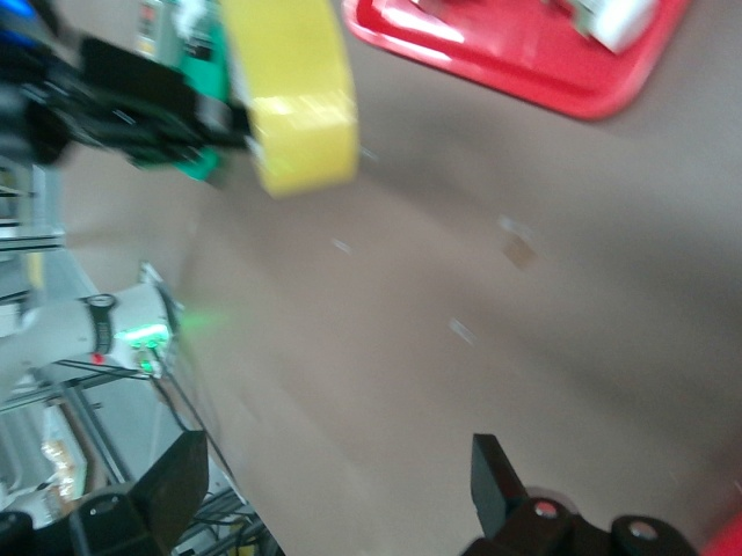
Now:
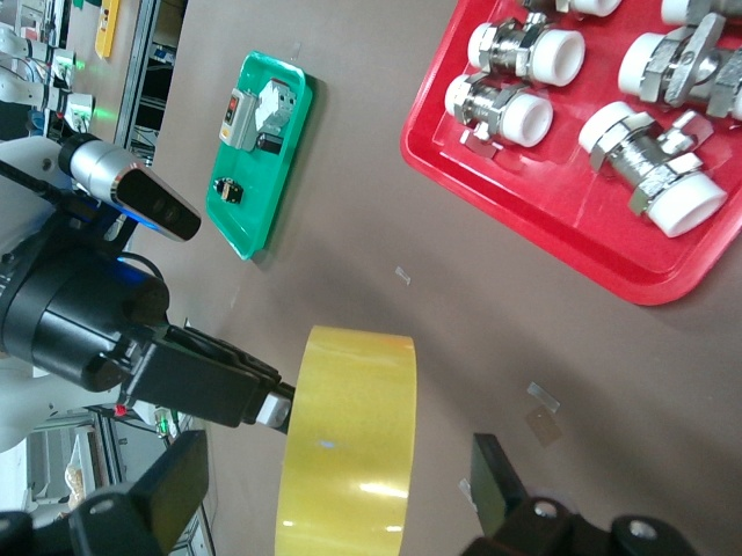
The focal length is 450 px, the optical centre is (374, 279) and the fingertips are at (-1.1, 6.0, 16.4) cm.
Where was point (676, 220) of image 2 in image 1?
[619, 36]
